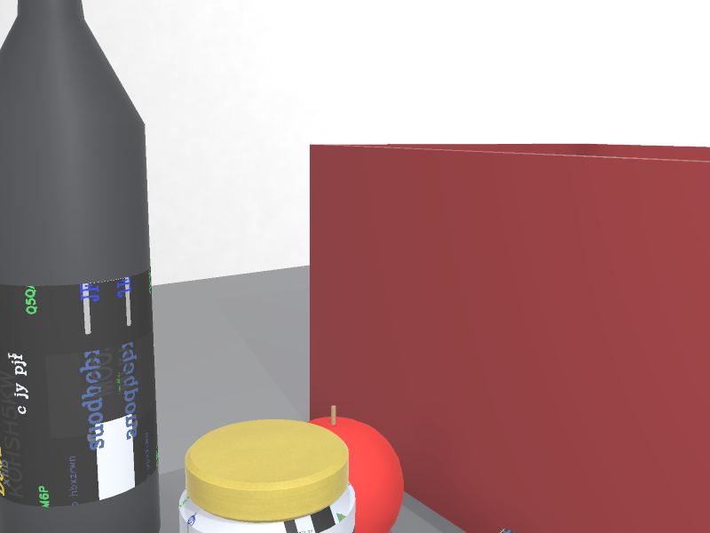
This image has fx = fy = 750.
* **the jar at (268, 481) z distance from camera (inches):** 10.3
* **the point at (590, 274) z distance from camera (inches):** 13.7
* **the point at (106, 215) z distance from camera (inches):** 14.7
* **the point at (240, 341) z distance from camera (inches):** 32.7
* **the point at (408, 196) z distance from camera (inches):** 18.0
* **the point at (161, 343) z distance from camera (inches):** 32.3
